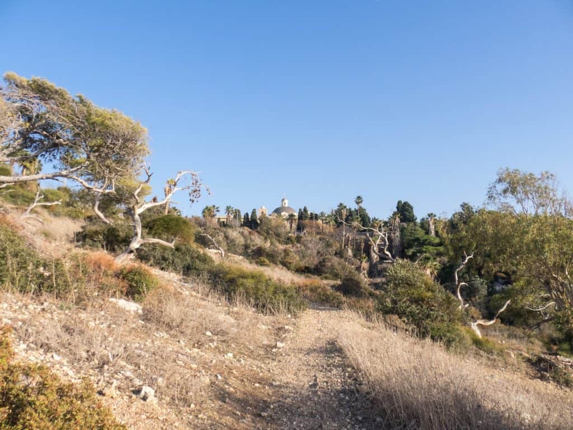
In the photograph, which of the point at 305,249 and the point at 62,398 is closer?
the point at 62,398

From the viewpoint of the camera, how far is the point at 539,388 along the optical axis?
28.6ft

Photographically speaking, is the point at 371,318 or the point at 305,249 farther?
the point at 305,249

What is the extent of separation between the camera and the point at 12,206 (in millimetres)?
19141

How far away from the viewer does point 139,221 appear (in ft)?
45.6

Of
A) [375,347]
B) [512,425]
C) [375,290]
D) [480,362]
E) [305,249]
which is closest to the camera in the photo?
[512,425]

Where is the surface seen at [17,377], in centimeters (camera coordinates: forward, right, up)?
(260, -194, -117)

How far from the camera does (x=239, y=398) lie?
509 centimetres

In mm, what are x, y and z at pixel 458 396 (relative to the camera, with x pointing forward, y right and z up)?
(4309, 2050, -2156)

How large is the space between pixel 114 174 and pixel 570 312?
1668 cm

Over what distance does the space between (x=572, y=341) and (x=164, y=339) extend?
17.0 m

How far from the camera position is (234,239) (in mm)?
35594

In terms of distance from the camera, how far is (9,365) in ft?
8.98

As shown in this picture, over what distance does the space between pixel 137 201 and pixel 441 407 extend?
515 inches

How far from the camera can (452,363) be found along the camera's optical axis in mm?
6020

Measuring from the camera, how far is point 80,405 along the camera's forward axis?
8.39ft

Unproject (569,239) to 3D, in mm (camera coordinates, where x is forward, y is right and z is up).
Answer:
(11852, 9287, -798)

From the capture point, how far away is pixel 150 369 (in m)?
4.91

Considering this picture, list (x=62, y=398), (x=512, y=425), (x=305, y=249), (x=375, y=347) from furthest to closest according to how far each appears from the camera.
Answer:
(x=305, y=249) → (x=375, y=347) → (x=512, y=425) → (x=62, y=398)

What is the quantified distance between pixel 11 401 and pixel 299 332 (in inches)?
327

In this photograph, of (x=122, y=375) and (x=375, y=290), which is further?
(x=375, y=290)

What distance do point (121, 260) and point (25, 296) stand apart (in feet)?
21.4

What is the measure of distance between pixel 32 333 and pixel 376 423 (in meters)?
4.62
